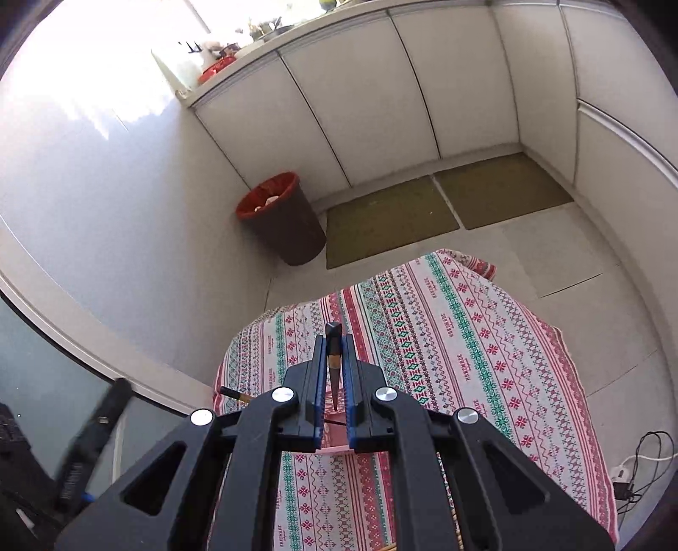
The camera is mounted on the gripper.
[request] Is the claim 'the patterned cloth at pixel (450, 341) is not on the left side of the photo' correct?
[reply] Yes.
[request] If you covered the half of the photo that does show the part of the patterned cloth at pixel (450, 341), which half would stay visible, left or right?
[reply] Left.
